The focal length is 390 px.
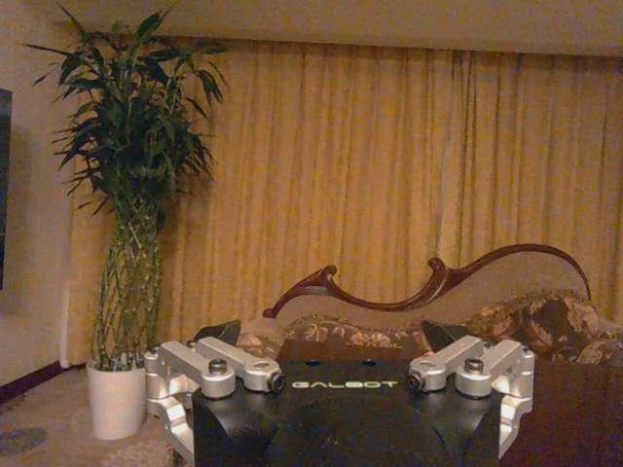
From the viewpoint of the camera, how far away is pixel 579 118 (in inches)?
99.55

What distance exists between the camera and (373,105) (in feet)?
8.425

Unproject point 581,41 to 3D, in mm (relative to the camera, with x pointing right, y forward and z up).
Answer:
(1619, 2291, 1192)

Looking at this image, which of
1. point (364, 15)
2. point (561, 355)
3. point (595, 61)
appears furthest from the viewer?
point (595, 61)

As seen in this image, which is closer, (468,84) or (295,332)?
(295,332)

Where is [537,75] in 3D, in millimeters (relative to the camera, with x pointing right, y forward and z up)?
(1506, 2544, 1096)

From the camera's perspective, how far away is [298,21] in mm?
2266

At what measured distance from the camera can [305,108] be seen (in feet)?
8.464

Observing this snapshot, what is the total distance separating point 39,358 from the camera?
242.3 cm

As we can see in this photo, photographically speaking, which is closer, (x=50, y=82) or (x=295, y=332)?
(x=295, y=332)

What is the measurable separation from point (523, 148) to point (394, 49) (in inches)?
42.85

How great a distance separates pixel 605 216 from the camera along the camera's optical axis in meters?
2.513

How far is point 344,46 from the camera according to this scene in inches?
101.59

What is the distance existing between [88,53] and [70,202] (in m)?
1.023

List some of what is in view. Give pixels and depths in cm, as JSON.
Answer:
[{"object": "white pot", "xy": [116, 399], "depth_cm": 184.9}]

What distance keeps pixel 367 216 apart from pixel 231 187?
3.091 ft

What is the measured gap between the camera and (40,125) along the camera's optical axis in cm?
230.3

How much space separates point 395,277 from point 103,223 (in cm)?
201.9
